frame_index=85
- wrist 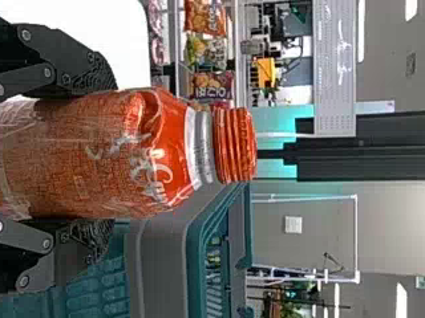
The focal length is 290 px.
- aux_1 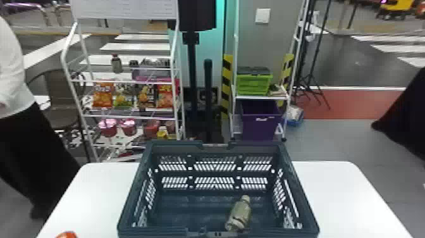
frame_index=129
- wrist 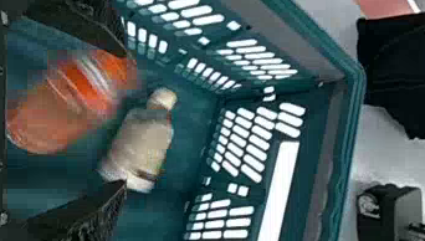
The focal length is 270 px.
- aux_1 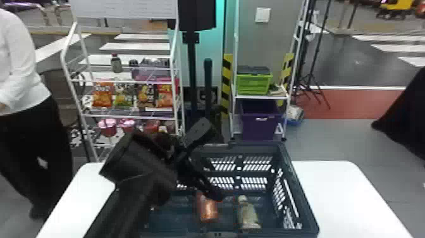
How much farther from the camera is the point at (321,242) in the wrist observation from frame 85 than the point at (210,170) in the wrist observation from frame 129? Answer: 1.73 metres
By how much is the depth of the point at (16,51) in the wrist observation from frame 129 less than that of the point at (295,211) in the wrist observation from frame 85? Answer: 1.88 metres
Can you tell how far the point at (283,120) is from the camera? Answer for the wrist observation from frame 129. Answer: about 0.34 metres
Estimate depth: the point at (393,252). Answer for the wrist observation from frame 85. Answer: about 2.03 metres
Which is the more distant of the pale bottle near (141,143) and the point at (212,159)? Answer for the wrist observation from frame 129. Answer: the point at (212,159)
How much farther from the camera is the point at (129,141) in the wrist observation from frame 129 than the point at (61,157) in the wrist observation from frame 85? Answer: 0.20 metres
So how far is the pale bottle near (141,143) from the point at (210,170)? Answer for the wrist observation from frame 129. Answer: about 0.13 metres
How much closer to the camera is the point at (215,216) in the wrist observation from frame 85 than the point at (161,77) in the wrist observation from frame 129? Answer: 0.16 metres
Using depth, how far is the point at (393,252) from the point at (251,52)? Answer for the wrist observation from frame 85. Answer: about 1.77 metres
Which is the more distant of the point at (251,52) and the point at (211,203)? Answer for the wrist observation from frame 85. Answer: the point at (251,52)
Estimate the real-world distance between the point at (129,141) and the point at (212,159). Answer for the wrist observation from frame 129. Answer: about 0.15 metres
